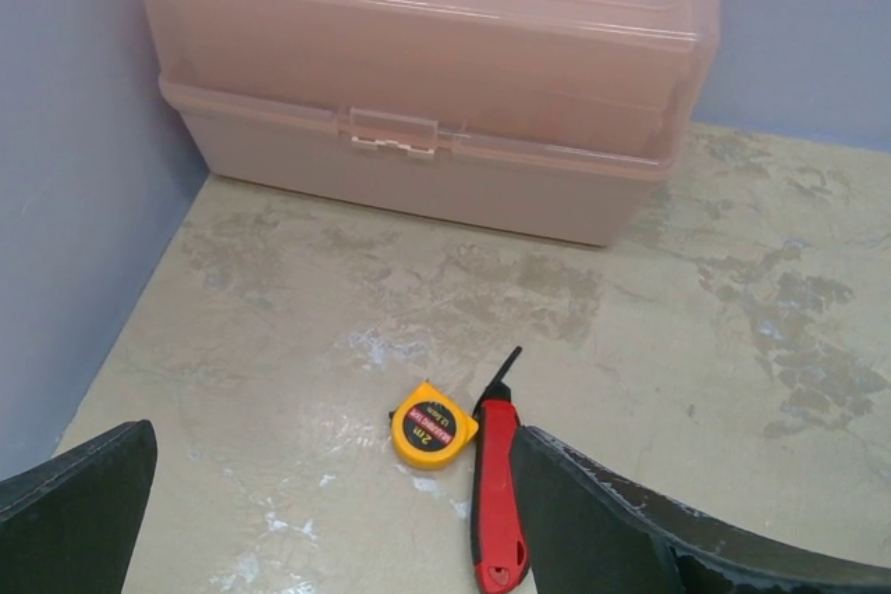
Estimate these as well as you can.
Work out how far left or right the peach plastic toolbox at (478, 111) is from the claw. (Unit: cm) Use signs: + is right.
+9.4
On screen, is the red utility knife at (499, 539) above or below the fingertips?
below
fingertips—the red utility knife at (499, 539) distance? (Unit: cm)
30.3
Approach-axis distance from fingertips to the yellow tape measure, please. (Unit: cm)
17.0
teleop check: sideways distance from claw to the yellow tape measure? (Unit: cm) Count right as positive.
+6.1
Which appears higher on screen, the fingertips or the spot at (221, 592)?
the fingertips
